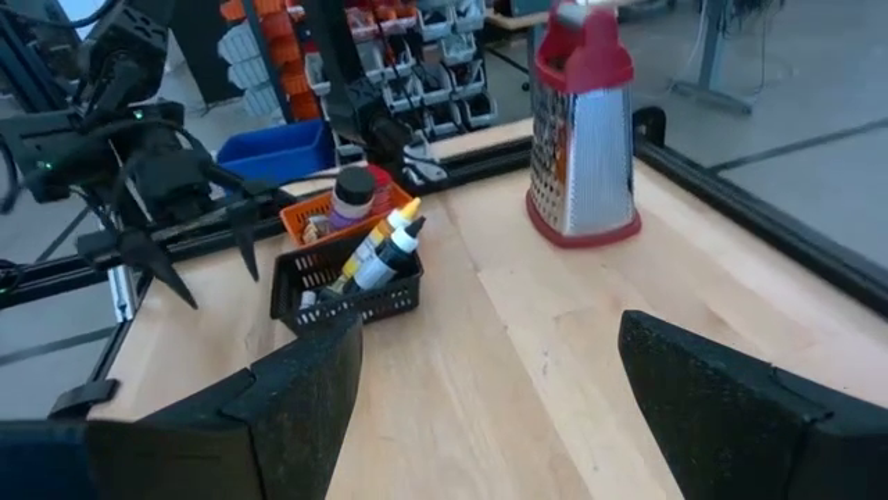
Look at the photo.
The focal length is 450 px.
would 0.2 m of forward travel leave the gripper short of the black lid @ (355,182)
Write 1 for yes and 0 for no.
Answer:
1
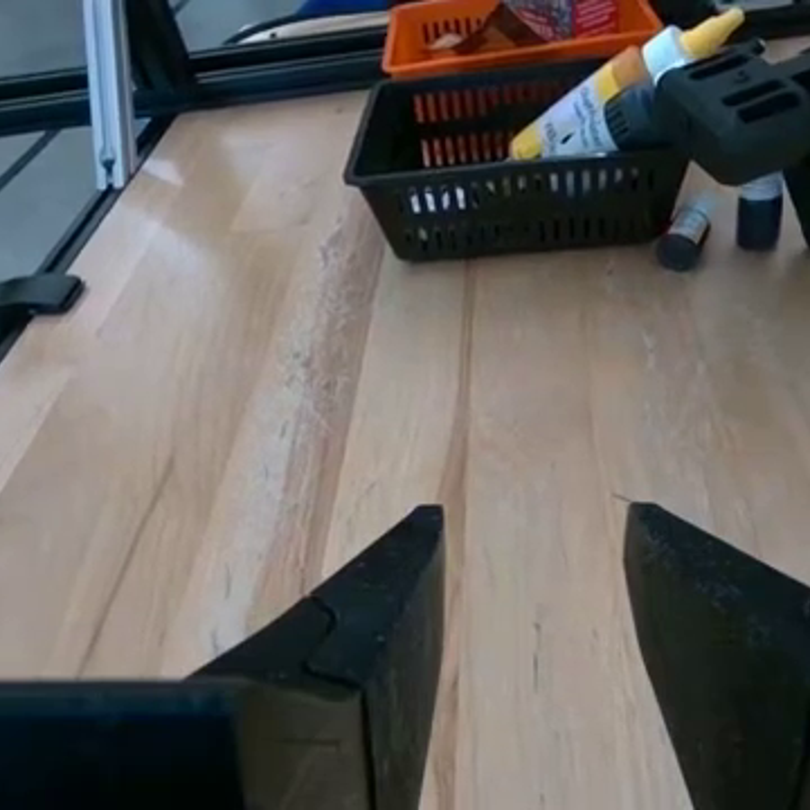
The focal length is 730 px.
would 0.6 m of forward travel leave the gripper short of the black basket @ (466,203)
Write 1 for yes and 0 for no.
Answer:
0
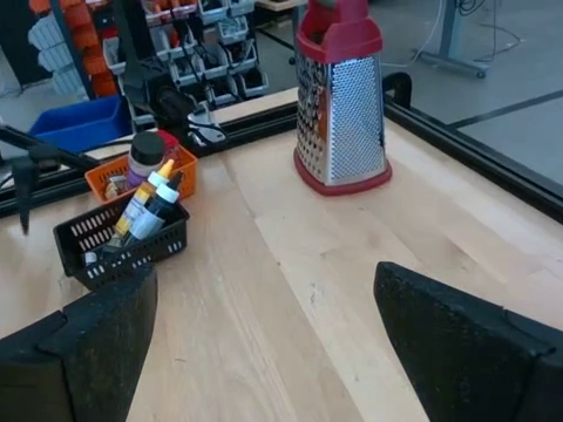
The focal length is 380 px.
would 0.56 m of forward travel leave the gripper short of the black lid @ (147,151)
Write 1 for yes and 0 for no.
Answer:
0
